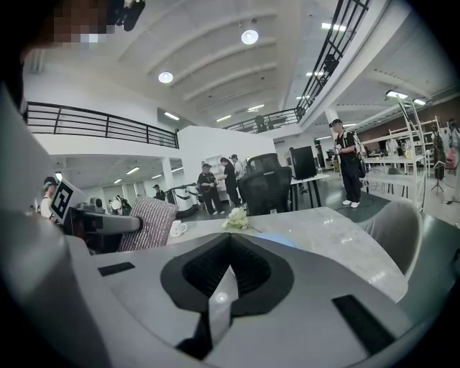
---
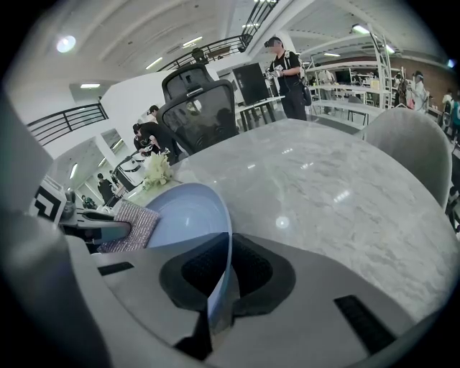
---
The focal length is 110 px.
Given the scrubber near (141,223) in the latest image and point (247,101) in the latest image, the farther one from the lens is point (247,101) in the latest image.
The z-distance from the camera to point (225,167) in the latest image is two hundred sixty-five millimetres.
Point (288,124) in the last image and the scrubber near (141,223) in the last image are four hundred eighty-nine millimetres apart.
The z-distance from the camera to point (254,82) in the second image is one thousand twenty-one millimetres.
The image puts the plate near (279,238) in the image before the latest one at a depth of three hundred eighty-seven millimetres.
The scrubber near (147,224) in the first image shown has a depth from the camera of one hundred forty-nine millimetres.
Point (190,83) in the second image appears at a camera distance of four hundred fifty-four millimetres.
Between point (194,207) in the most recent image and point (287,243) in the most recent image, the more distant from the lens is point (194,207) in the most recent image.
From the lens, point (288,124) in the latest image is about three hundred twenty-three millimetres away.
